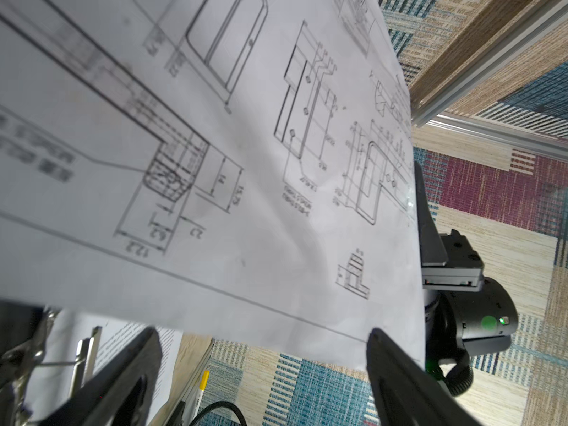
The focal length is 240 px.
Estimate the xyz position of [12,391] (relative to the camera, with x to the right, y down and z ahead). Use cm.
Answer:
(-11.4, 7.0, 9.5)

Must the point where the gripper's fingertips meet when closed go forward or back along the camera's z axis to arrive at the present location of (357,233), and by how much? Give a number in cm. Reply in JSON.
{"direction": "forward", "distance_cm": 4.6}

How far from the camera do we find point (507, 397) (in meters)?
0.66

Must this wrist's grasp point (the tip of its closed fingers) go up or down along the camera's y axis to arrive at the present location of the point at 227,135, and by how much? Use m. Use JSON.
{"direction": "up", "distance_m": 0.076}

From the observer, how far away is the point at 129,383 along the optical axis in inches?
2.86

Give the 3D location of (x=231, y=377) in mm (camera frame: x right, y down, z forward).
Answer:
(-146, 421, 655)

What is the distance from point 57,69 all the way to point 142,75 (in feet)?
0.06

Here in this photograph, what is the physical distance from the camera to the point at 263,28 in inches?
4.02

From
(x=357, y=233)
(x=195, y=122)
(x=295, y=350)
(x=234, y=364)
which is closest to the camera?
(x=195, y=122)

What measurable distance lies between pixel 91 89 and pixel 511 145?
94.8cm

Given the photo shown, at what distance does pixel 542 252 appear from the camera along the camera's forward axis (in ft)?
2.24

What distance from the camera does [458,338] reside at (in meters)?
0.27

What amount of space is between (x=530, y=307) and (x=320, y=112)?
34.51 inches

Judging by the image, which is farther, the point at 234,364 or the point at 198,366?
the point at 234,364

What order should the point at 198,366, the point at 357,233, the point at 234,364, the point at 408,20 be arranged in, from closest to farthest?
the point at 357,233
the point at 408,20
the point at 198,366
the point at 234,364

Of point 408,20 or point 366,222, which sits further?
point 408,20

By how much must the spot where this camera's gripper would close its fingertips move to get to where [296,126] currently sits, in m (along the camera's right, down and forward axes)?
(0.012, -0.088, 0.021)

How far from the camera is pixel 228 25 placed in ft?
0.29

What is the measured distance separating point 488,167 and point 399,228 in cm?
72.9

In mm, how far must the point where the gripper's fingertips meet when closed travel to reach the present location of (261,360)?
658

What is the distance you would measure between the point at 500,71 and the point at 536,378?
713mm

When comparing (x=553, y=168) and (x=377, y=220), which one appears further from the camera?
(x=553, y=168)

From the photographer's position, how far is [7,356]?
90 mm

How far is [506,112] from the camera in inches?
24.61

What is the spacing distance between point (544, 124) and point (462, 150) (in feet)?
0.57

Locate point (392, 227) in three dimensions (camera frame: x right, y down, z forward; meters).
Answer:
(0.073, 0.009, 0.166)

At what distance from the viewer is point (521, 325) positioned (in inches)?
26.33
